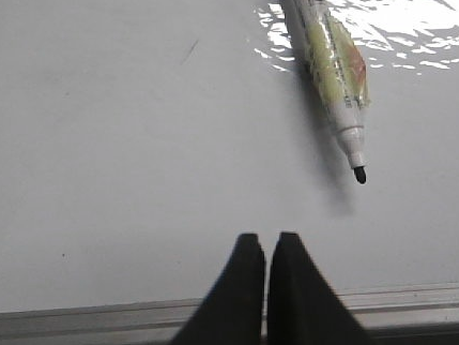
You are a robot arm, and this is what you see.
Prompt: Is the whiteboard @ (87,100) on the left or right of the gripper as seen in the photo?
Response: left

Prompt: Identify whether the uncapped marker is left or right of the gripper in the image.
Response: right

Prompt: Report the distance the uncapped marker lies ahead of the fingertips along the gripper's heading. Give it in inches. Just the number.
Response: 6

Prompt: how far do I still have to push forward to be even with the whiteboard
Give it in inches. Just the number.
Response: 6

